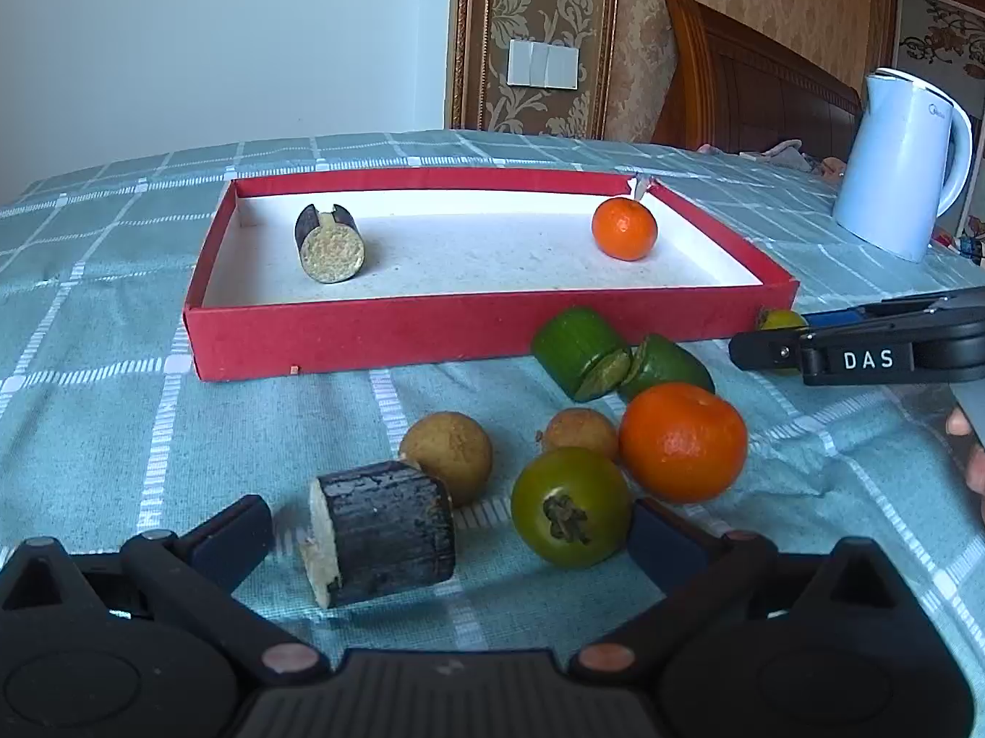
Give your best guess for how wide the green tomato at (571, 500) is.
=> 3.2 centimetres.
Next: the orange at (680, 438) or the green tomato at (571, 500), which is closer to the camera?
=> The green tomato.
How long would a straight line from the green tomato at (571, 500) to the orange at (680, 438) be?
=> 4.8 centimetres.
